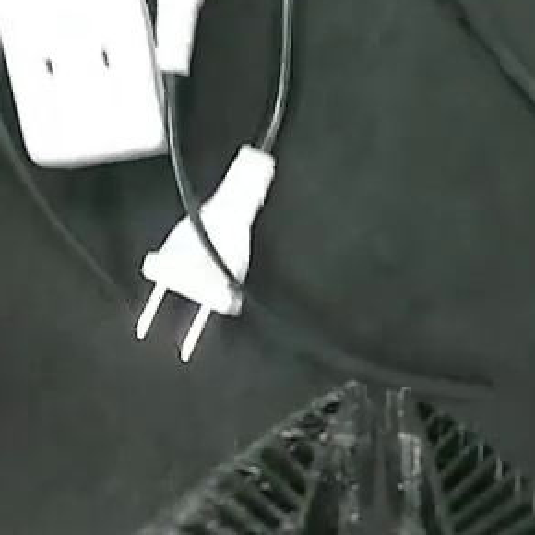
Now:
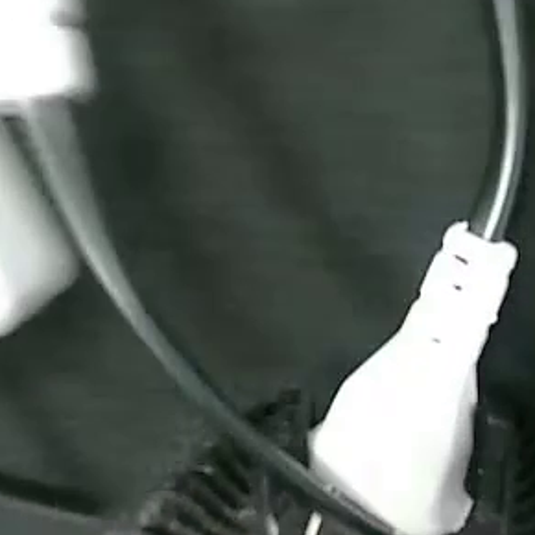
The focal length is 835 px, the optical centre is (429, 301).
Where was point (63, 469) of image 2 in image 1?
[95, 276]
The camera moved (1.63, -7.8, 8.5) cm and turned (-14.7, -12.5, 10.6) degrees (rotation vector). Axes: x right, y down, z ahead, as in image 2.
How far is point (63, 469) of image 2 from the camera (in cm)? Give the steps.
Match in image 1: (95, 276)
Lens distortion: small
With the camera's turn undone = (95, 276) rotated by (14.7, 12.5, -10.6) degrees = (267, 109)
Disparity in y = 109 − 469 = -360 px
Pixels from centre = 109 − 301 = -192 px
Depth = (focal length × move down − pixels from centre × move ahead) / disparity = (835 × (-7.8) − (-192) × 8.5) / (-360) = (-6513 − (-1632)) / (-360) = -4881 / (-360) = 13.6 cm
